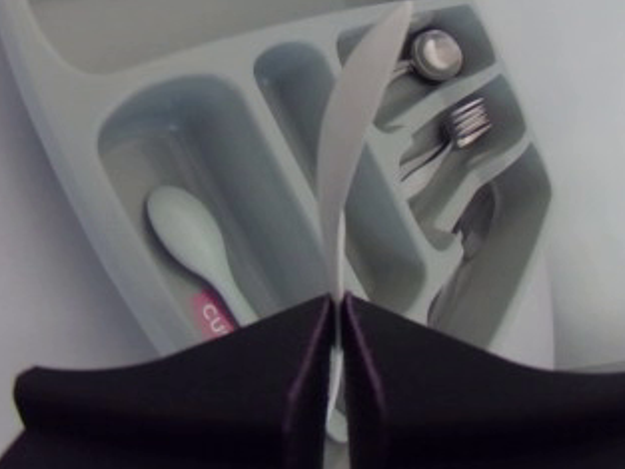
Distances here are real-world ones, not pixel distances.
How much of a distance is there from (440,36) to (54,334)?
34.8 centimetres

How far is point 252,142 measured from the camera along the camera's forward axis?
15.9 centimetres

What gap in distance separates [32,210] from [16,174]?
0.013m

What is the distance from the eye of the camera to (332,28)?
7.57 inches

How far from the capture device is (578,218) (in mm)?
580

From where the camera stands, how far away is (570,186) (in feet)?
1.850

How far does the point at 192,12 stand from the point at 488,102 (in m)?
0.278

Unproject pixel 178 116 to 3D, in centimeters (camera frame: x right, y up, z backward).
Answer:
(-5.1, 4.4, -16.3)

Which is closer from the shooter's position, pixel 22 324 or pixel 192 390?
pixel 192 390

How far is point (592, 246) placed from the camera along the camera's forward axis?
585 millimetres

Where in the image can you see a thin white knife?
(360, 110)

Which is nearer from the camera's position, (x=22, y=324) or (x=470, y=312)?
(x=22, y=324)

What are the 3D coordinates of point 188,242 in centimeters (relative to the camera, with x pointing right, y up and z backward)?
(-4.6, -0.4, -16.6)

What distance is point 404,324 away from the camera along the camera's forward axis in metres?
0.080

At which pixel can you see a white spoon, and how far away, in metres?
(186, 236), 0.166 metres

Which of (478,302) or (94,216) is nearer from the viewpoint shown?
(94,216)

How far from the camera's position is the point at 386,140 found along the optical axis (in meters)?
0.205

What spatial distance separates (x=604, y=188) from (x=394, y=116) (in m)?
0.444

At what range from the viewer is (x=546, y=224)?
0.338 m
